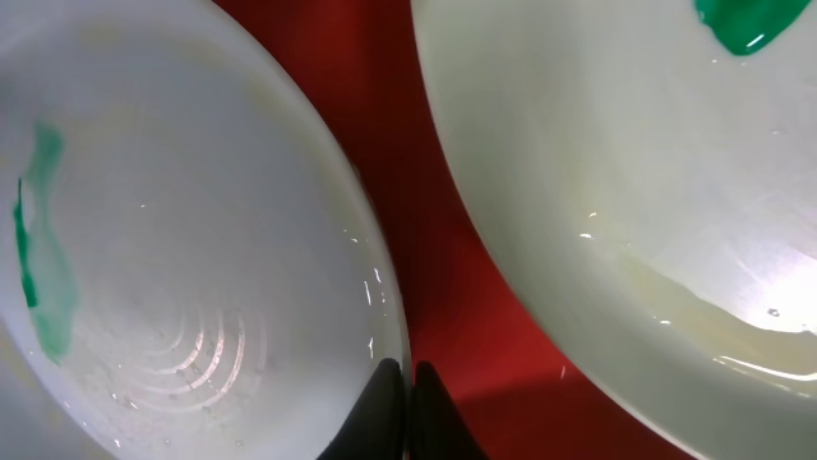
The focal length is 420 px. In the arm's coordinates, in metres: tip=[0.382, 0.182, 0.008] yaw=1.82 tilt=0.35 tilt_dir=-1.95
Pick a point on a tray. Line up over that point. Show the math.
Tray: at (447, 281)
Where the gripper would land: (420, 349)
Offset right in the picture: about 0.006 m
Offset up in the picture: about 0.019 m
Picture right, in the arm's axes = (cos(yaw), sin(yaw)) = (cos(1.82), sin(1.82)) = (-0.247, 0.969)
Picture up, in the arm's axes = (-sin(yaw), cos(yaw)) = (-0.969, -0.247)
Move = offset right * picture right + offset up * picture up = 0.006 * (-0.247, 0.969) + 0.019 * (-0.969, -0.247) = (-0.020, 0.001) m
New position = tip + move = (0.382, 0.182) + (-0.020, 0.001) = (0.362, 0.183) m
Length of the move = sqrt((-0.020)^2 + 0.001^2) = 0.02002 m
Lined up before the move (within 0.02 m)? 0.02002 >= 0.02, so no
